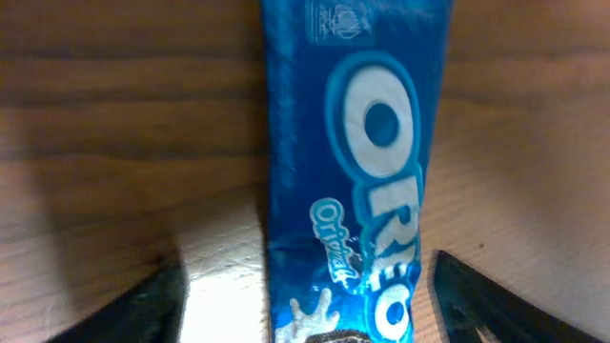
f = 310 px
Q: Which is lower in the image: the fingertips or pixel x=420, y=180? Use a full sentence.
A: In the image, the fingertips appear lower than pixel x=420, y=180.
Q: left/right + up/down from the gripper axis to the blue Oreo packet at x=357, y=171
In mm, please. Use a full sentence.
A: The in-plane displacement from the gripper axis to the blue Oreo packet at x=357, y=171 amounts to 16 mm to the right and 34 mm up.
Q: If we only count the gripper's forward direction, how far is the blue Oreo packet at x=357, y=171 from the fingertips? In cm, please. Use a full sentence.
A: The remaining forward travel before the fingers are even with the blue Oreo packet at x=357, y=171 is 0.7 cm.
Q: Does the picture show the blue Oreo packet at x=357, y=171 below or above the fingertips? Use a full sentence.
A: The blue Oreo packet at x=357, y=171 appears above the fingertips in the picture.
